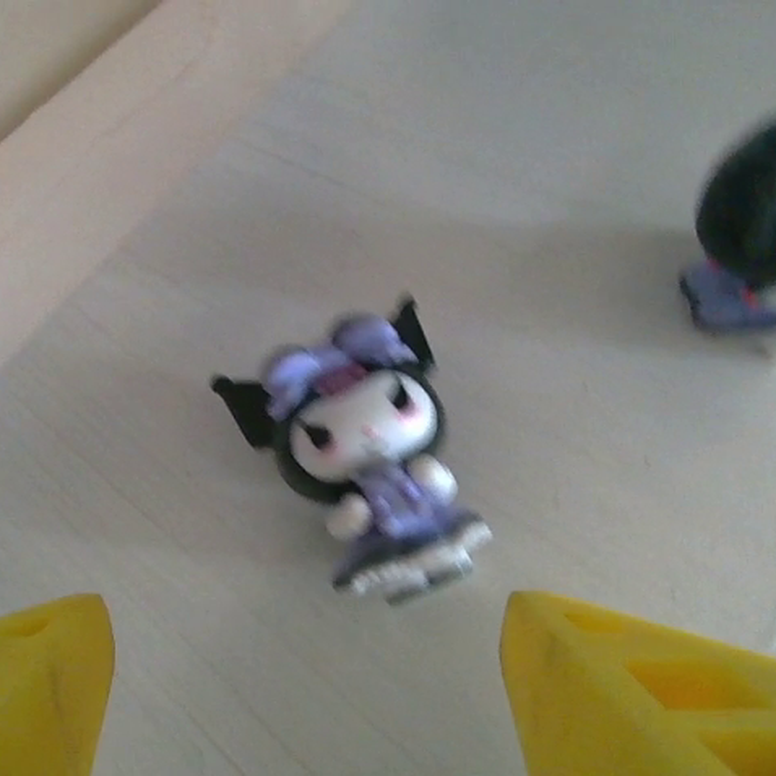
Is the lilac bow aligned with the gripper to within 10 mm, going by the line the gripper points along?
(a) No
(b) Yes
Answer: a
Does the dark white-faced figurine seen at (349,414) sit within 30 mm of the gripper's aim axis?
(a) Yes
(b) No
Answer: a
